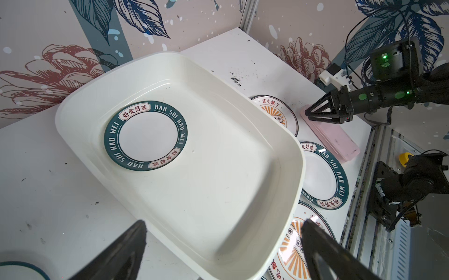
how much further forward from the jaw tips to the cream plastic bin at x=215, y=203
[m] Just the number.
0.190
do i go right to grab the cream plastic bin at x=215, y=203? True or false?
false
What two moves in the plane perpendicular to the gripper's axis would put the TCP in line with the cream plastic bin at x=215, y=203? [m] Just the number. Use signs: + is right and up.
[-0.013, -0.193]
